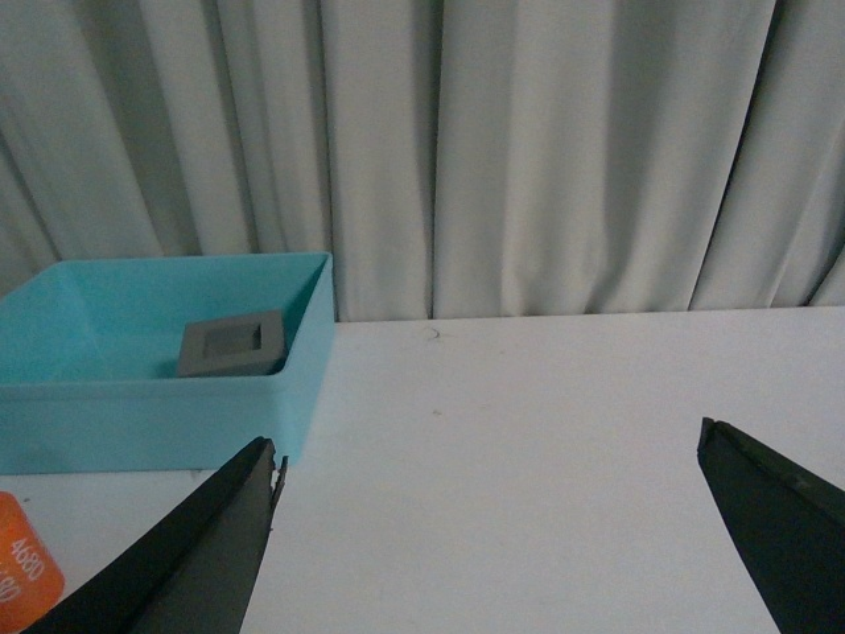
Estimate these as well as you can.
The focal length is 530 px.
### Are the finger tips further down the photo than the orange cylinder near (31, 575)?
No.

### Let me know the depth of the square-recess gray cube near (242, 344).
I'd say 481 millimeters.

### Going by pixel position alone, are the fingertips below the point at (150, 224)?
Yes.

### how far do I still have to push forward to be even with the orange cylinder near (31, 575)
129 millimeters more.

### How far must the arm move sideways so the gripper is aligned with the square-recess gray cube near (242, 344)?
For the square-recess gray cube near (242, 344): 175 millimeters left.

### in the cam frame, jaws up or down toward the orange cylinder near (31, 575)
Down from the camera's view.

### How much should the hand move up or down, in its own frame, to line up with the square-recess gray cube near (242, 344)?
For the arm to point straight at the square-recess gray cube near (242, 344), its up/down shift in the gripper frame is 188 millimeters down.

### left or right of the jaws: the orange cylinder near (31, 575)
Left, as far as I can tell.

